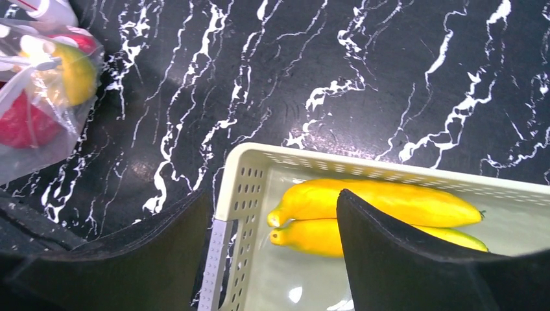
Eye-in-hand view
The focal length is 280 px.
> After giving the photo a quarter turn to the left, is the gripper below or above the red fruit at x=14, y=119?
Above
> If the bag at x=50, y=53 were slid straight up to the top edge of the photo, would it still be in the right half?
No
